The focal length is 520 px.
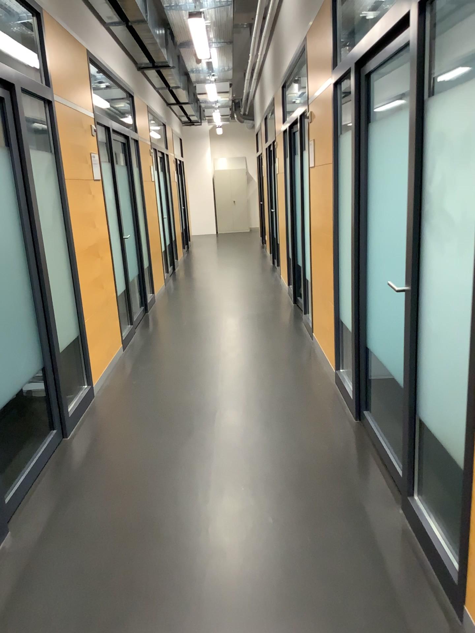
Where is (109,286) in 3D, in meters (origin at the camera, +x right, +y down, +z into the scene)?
(-1.07, -0.19, 4.38)

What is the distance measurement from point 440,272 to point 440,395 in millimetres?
453

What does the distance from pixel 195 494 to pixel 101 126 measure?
320cm

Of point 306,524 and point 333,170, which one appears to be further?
point 333,170

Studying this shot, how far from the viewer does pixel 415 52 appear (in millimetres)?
1887

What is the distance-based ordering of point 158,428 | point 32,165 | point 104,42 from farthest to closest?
1. point 104,42
2. point 158,428
3. point 32,165

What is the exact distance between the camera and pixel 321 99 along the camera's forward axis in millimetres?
3635

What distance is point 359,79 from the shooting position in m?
2.80

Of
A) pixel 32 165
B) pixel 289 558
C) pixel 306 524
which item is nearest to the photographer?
pixel 289 558

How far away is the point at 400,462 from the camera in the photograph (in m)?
2.45

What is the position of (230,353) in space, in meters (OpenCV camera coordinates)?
(-0.06, 0.39, 4.68)

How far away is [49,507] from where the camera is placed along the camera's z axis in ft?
8.32

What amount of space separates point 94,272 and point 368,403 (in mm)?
2236

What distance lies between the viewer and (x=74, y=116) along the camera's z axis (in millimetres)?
3619

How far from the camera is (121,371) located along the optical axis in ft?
14.2

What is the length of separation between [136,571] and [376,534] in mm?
1007

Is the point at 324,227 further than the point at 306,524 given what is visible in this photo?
Yes

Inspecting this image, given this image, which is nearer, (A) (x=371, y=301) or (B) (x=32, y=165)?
(A) (x=371, y=301)

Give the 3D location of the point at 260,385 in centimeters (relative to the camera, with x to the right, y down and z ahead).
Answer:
(17, 57, 393)

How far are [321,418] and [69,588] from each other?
5.96 feet

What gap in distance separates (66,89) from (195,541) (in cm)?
294

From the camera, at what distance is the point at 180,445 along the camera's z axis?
3.09m

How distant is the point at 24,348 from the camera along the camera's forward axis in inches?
109
